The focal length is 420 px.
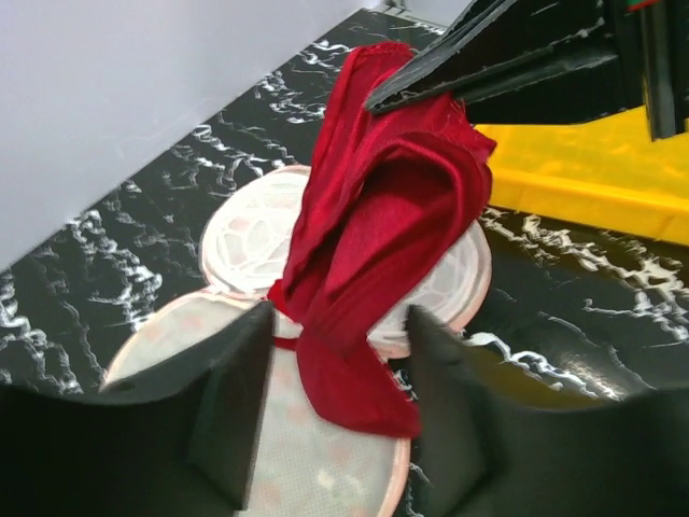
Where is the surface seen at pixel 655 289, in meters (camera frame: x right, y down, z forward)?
(0.274, 0.024, 0.368)

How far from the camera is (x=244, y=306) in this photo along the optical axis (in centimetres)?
43.2

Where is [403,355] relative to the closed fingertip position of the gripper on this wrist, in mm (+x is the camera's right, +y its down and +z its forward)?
(52, 63, 220)

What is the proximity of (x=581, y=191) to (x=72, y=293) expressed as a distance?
1.878 ft

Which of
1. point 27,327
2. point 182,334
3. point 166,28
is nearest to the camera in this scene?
point 182,334

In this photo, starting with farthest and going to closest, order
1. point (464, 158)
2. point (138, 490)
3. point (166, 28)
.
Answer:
point (166, 28), point (464, 158), point (138, 490)

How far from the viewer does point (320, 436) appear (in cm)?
35.7

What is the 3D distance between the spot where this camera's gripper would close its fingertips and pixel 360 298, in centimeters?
1.1

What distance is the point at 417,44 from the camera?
65.0 centimetres

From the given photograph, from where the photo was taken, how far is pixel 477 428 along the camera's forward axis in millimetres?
74

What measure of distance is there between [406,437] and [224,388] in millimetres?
275

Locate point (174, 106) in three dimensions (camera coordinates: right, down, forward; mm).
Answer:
(-251, -230, 611)

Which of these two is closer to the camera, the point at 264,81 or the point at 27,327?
the point at 27,327

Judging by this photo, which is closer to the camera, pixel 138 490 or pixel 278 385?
pixel 138 490

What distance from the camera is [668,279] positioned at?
37.0 cm

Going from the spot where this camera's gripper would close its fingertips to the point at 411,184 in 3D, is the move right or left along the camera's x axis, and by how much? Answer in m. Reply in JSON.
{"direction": "right", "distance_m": 0.023}

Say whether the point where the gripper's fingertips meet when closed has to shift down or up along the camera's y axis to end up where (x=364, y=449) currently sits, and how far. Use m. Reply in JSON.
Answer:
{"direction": "down", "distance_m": 0.135}

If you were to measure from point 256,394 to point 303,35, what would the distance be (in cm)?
71.5

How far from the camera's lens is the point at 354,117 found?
170 mm

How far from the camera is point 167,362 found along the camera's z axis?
0.303 feet

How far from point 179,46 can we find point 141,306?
361 millimetres

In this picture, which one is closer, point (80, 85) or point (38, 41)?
point (38, 41)

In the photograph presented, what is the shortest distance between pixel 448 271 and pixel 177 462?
1.179ft

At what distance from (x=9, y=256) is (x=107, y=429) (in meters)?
0.668

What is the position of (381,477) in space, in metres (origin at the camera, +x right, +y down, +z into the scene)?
(0.028, 0.170, 0.329)

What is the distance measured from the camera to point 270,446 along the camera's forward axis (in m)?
0.361

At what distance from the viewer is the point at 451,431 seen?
91 millimetres
